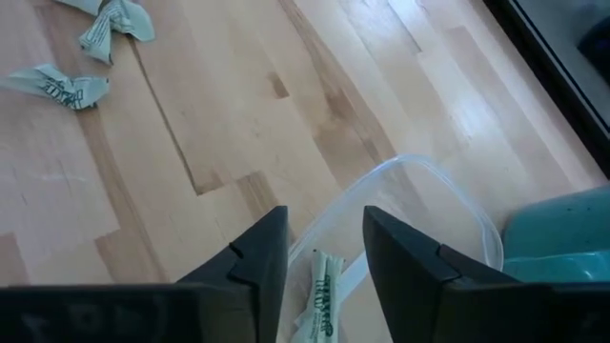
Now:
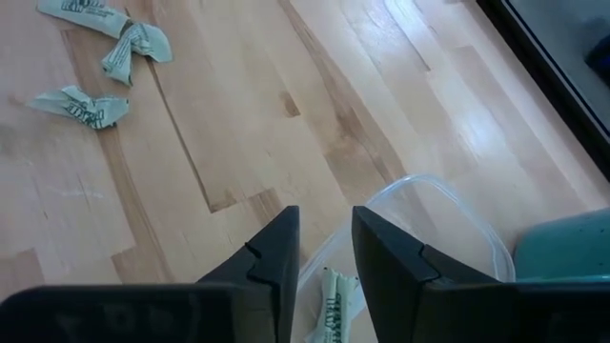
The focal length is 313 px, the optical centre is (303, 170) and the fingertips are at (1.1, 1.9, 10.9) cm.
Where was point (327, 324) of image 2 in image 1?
[316, 305]
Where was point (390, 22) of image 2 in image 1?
[382, 2]
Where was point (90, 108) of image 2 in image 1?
[68, 88]
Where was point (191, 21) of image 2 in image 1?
out of view
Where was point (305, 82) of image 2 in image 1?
[294, 64]
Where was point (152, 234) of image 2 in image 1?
[137, 217]
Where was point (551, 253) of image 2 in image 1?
[540, 233]
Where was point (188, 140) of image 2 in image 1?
[173, 122]
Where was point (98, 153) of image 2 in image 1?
[78, 135]
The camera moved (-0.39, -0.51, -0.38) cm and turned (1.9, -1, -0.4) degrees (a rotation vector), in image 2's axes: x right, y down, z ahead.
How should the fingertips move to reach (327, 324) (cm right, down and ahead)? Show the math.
In image 1: (316, 305)
Lens distortion: small
Corrected for the turn = (316, 305) rotated by (-1.9, 1, 0.4) degrees = (321, 318)
Parallax in x = 321 − 327 = -6 px, too small to triangulate
Depth by eye ≈ 17.3 cm
Right of the camera = (x − centre x) × depth / focal length = (327 − 303) × 17.3 / 313 = 1.3 cm
Down from the camera = (y − centre y) × depth / focal length = (324 − 170) × 17.3 / 313 = 8.5 cm
Offset = (right, down, depth) − fingertips = (1.3, 8.5, 17.3) − (1.1, 1.9, 10.9) = (0.2, 6.6, 6.4) cm
Would the fingertips close on that exact spot? no
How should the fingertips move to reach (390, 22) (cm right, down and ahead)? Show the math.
In image 1: (382, 2)
Lens distortion: small
Corrected for the turn = (382, 2) rotated by (-1.9, 1, 0.4) degrees = (388, 15)
Parallax in y = 15 − 22 = -7 px, too small to triangulate
Depth by eye ≈ 29.9 cm
Right of the camera ≈ 8.4 cm
Down from the camera ≈ -14.3 cm
Offset = (right, down, depth) − fingertips = (8.4, -14.3, 29.9) − (1.1, 1.9, 10.9) = (7.3, -16.2, 19.0) cm
Would the fingertips close on that exact spot? no
